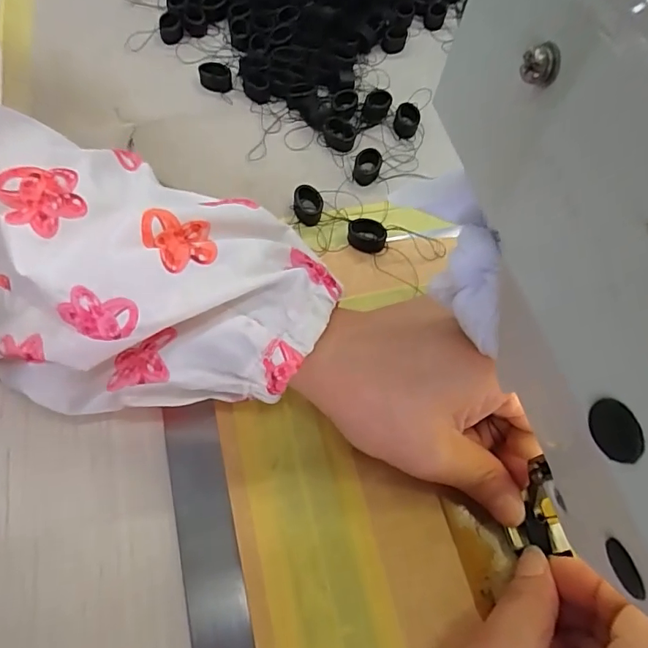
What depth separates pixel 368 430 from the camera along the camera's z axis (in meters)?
0.180

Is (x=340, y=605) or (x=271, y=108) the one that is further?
(x=271, y=108)

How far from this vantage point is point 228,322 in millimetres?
172

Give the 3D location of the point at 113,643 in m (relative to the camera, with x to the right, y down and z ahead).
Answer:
(-0.075, 0.114, 0.173)

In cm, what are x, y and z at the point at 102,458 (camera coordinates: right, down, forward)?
(-9.3, 5.7, 20.4)

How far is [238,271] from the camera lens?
0.177 m

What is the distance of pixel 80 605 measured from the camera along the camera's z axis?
177 millimetres

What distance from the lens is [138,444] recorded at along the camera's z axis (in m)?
0.208

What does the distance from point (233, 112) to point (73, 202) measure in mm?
149

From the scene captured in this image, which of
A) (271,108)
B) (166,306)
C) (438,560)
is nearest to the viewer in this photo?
(166,306)

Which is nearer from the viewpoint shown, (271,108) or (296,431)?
(296,431)

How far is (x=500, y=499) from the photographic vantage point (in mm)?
193

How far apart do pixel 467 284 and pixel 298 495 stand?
0.362 feet

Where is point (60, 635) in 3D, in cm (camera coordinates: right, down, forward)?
(-9.4, 11.1, 17.3)

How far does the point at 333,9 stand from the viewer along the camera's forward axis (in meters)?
0.328

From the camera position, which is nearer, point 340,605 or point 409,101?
point 340,605

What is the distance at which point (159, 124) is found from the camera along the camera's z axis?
0.284 m

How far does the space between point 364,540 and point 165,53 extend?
313mm

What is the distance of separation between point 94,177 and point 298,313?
0.315ft

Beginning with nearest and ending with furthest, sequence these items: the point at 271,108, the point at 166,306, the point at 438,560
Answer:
1. the point at 166,306
2. the point at 438,560
3. the point at 271,108

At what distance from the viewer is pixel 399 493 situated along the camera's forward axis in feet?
0.677

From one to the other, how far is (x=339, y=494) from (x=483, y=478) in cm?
5.8

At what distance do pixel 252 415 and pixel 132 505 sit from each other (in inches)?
2.35
